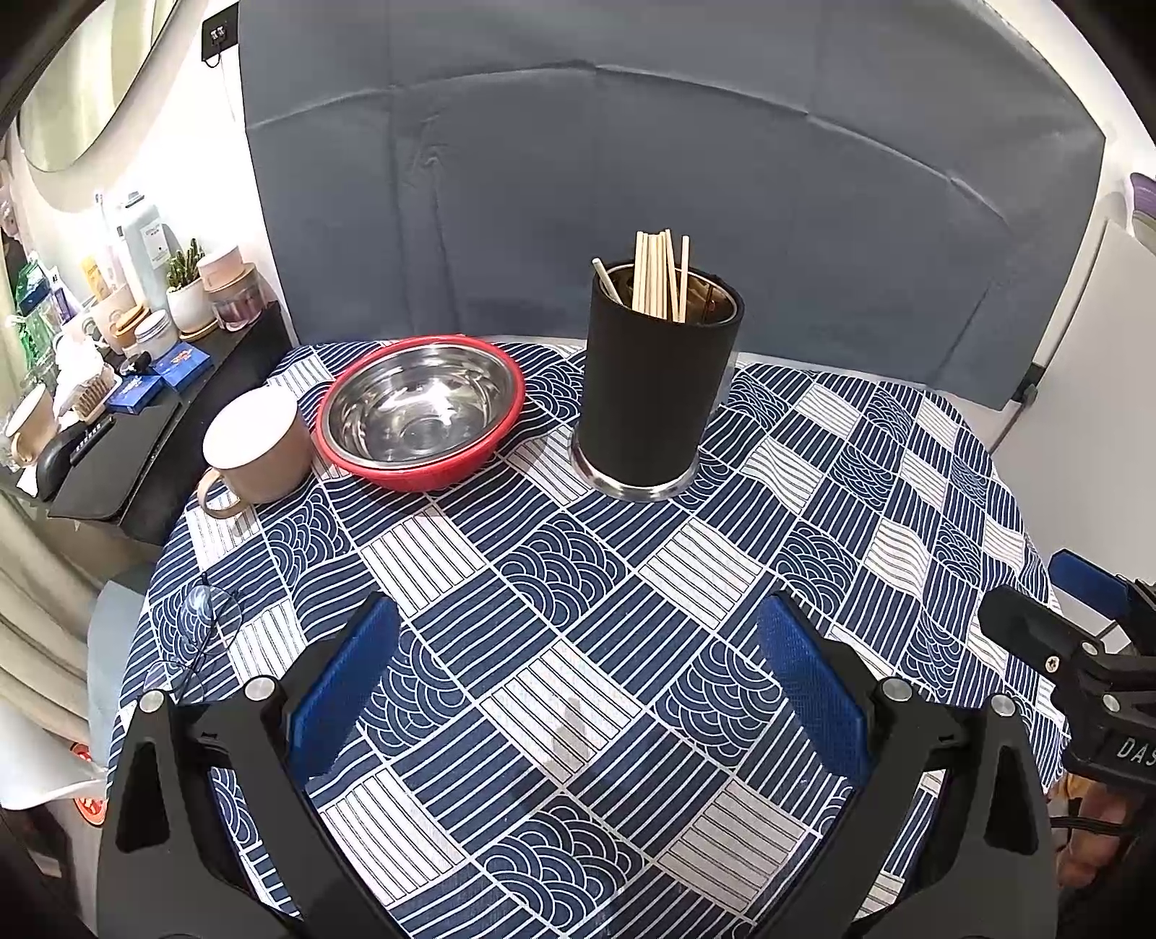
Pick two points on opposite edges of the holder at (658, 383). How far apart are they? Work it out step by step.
Real size ≈ 9.9 cm
Edge pixels: (585, 374), (716, 392)
Size in the image = √((716 - 585)² + (392 - 374)²) = 132 px
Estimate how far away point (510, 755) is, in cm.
23.1
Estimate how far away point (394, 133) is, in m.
0.317
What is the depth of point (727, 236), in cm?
40.4
